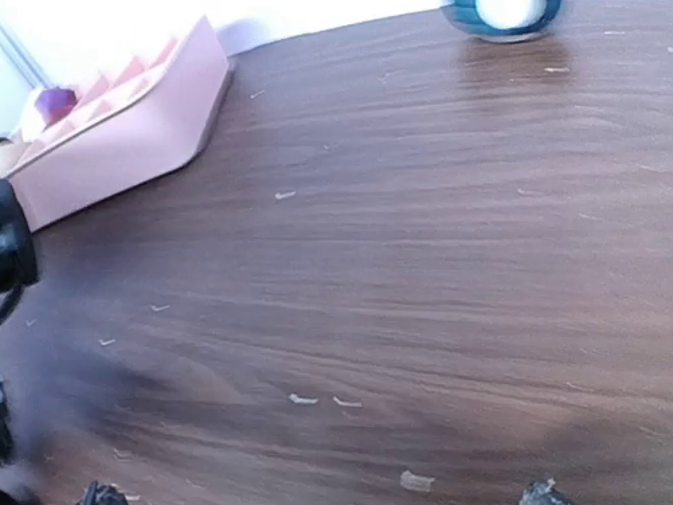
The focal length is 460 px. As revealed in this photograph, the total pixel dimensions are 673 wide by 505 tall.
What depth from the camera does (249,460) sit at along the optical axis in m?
0.19

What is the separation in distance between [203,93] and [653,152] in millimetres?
386

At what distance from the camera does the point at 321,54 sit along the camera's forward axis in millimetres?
452

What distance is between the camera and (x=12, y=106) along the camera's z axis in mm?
667

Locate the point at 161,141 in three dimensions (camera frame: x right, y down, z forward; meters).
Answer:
(-0.148, -0.096, 0.363)

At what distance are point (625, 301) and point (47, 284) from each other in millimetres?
440

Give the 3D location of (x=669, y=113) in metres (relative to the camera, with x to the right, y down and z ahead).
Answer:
(0.218, -0.093, 0.235)

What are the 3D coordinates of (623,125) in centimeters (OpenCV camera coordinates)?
(18.2, -8.1, 24.2)

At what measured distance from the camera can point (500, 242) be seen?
22.2cm

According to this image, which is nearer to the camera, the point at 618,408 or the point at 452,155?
the point at 618,408

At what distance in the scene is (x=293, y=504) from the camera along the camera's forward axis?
172 mm

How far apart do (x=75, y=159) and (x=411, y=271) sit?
1.051 ft

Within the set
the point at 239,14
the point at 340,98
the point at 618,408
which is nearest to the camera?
the point at 618,408

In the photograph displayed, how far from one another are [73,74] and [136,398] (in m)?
0.69

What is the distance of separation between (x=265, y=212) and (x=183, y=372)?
0.12m

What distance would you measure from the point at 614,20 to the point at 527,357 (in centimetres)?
33.8

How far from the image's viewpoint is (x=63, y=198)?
1.317 feet

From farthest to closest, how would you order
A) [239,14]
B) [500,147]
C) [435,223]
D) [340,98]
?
[239,14], [340,98], [500,147], [435,223]

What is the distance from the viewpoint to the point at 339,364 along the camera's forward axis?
0.21 m

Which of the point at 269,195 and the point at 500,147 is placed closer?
the point at 500,147

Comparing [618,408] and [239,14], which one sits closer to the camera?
[618,408]

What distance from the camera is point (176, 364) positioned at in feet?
0.81

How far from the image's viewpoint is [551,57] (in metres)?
0.31
